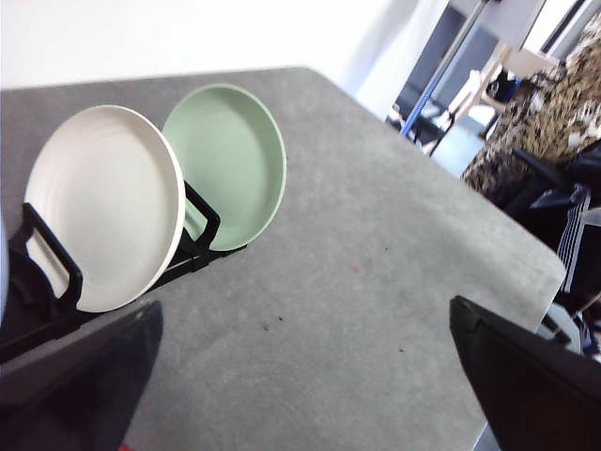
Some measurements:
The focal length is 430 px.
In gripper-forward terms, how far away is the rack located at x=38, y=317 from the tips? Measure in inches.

Roughly 9.6 inches ahead of the tips.

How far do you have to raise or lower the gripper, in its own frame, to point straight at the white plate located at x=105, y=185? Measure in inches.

You'd move 1.9 inches down.

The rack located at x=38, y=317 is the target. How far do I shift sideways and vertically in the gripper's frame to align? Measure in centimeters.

The gripper should go 26.1 centimeters to the left and 15.7 centimeters down.

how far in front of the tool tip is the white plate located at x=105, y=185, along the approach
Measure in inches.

About 12.9 inches along the axis.

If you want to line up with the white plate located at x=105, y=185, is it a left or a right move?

Going by the photo, left.

